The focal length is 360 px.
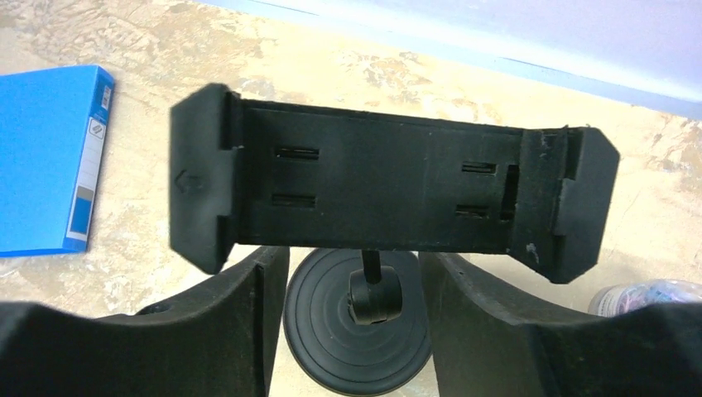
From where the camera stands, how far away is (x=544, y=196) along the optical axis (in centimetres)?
6.6

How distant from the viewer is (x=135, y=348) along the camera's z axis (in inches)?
1.88

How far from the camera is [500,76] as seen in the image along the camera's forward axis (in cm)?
33.5

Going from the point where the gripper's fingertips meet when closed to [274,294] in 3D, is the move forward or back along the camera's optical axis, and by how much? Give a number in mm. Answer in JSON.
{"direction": "back", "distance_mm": 32}

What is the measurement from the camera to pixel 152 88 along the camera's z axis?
32.2cm

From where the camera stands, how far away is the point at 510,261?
0.278 m

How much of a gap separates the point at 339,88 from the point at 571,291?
254 mm

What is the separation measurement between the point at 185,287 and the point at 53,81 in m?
0.212

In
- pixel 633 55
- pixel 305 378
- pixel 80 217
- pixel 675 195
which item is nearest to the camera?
pixel 305 378

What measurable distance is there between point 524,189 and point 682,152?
353 millimetres

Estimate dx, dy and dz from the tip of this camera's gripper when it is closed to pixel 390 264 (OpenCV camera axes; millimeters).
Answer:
(25, 28, 110)

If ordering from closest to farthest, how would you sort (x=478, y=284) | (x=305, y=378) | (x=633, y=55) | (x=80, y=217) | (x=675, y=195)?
1. (x=478, y=284)
2. (x=305, y=378)
3. (x=80, y=217)
4. (x=675, y=195)
5. (x=633, y=55)

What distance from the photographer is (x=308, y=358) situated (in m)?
0.241

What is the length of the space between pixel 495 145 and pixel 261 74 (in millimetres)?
304

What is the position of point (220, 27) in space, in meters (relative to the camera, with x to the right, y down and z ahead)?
(-0.134, -0.172, 0.347)

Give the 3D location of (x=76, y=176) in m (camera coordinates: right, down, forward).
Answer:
(-0.216, -0.021, 0.272)

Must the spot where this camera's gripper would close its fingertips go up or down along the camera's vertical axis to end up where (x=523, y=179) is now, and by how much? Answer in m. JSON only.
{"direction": "up", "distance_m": 0.020}

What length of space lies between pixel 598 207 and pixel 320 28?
34.7 centimetres

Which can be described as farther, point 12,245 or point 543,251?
point 12,245

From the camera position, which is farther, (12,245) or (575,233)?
(12,245)

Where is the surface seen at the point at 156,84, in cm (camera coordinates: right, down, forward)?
(-18.2, -10.9, 32.4)

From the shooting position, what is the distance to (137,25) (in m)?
0.346

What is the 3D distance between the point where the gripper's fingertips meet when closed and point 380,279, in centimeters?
3.1

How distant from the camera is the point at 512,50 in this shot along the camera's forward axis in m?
0.346

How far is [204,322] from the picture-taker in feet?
0.216

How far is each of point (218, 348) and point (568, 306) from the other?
0.275 meters
